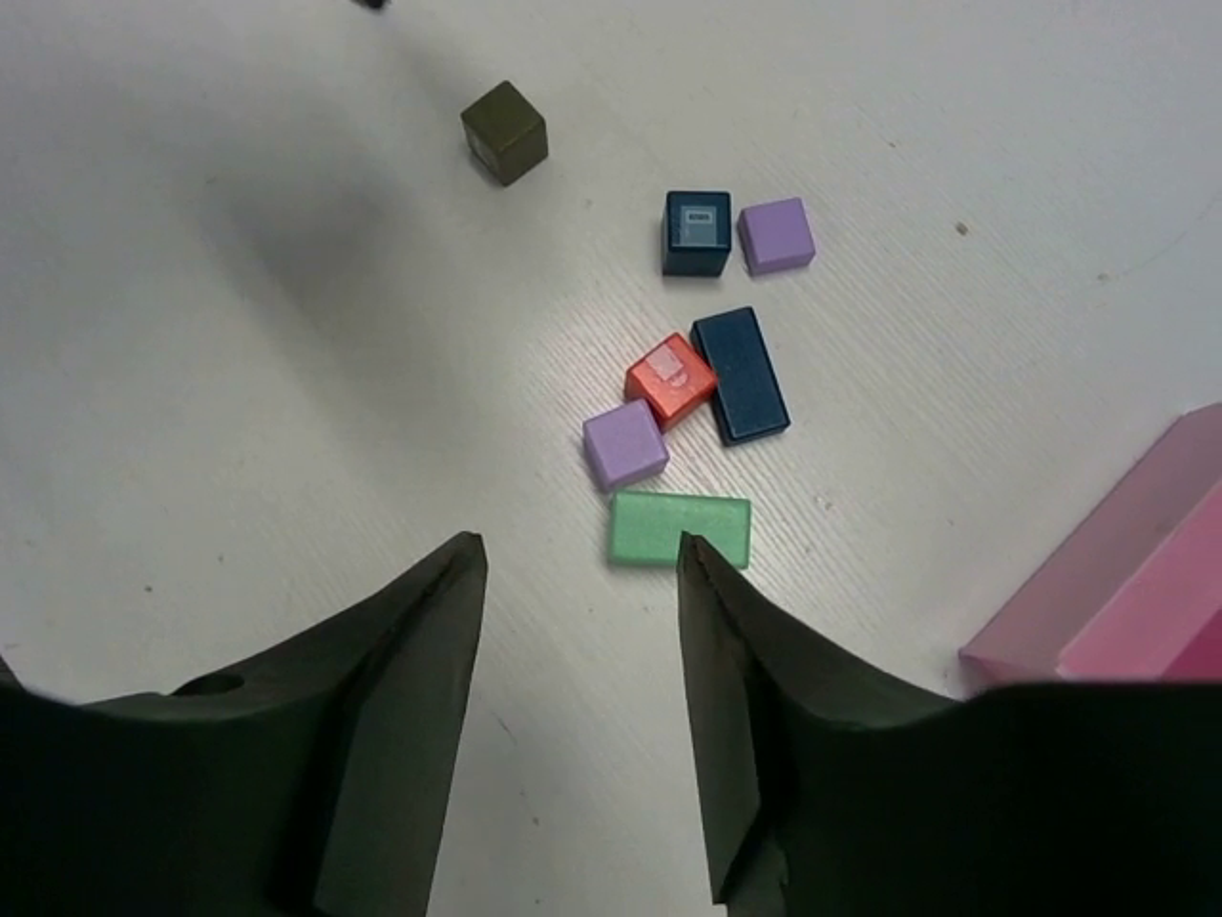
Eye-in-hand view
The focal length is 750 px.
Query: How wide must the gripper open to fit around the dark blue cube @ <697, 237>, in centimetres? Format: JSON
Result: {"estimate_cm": 3.1}
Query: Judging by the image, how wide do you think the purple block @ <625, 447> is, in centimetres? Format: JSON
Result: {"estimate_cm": 3.3}
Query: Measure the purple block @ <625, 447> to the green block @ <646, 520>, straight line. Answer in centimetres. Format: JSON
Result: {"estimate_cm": 3.2}
